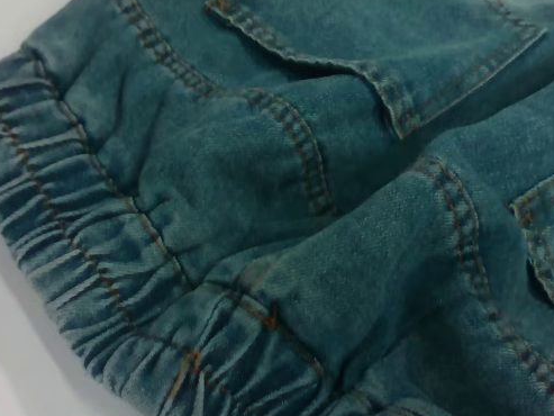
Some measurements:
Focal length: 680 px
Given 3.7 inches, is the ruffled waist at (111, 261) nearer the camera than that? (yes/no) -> no
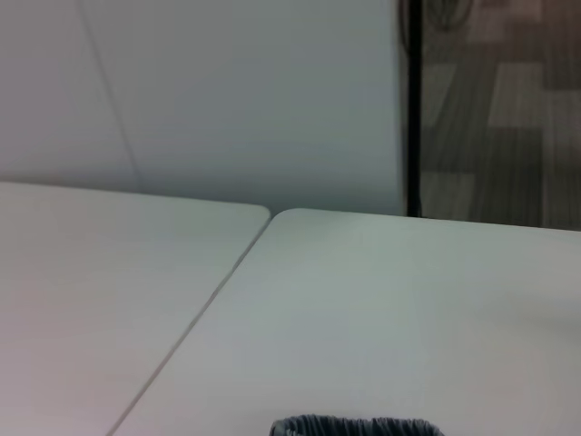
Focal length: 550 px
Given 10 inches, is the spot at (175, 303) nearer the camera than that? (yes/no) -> no
